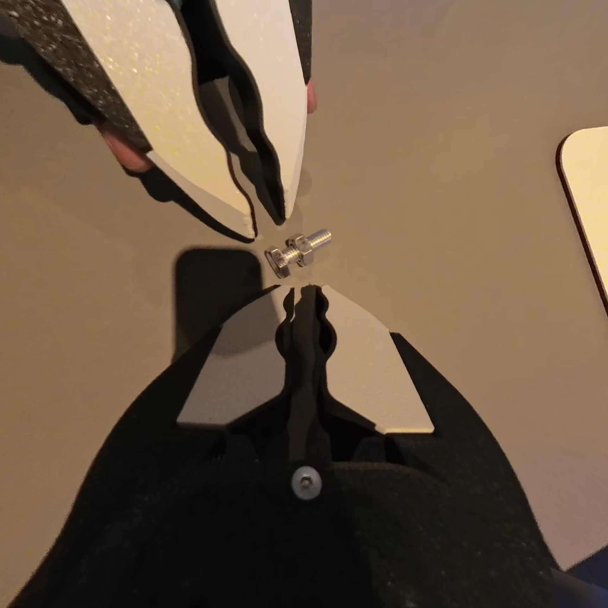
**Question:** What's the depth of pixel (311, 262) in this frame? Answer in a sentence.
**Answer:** The camera sees pixel (311, 262) at a depth of 15.2 cm.

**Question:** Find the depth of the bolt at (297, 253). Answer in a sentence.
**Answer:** The distance between the lens and the bolt at (297, 253) is 14.1 cm.

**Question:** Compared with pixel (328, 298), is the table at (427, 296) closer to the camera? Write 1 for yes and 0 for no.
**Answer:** 0

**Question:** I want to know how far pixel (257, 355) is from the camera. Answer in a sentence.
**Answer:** The depth of pixel (257, 355) is 8.4 cm.

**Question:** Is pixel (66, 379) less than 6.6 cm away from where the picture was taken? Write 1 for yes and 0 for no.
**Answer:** 0

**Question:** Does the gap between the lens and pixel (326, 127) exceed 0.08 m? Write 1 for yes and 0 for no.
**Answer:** 1

